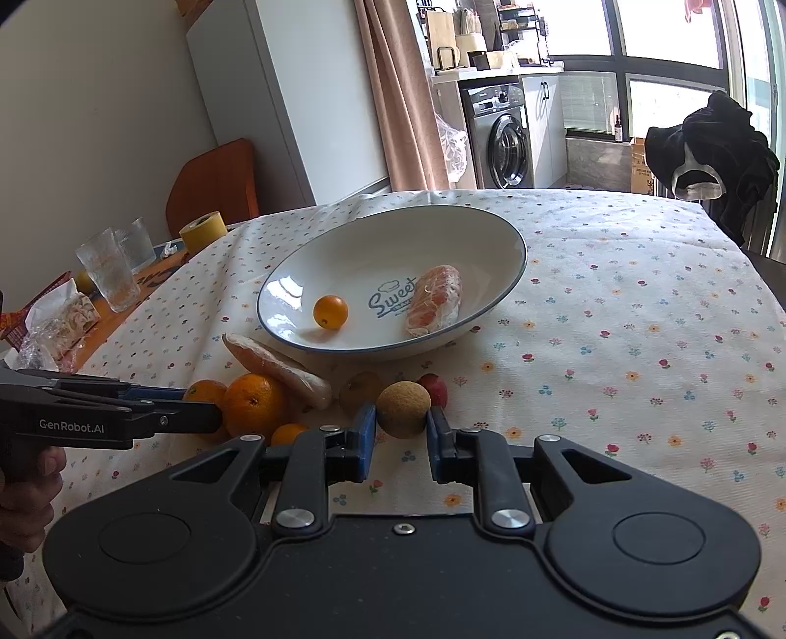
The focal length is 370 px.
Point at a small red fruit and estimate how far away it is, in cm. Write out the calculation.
Pixel: (440, 395)
Edges: (425, 374), (446, 406)
Size in the image = sqrt((446 - 425)^2 + (406 - 374)^2) = 38 px
Physical size: about 2.0 cm
Depth = focal length * physical size / size in the image = 370 * 2.0 / 38 = 19.5 cm
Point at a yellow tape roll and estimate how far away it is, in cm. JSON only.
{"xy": [203, 231], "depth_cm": 52.6}
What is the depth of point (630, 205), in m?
0.36
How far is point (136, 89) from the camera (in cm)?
85.5
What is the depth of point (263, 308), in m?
0.26
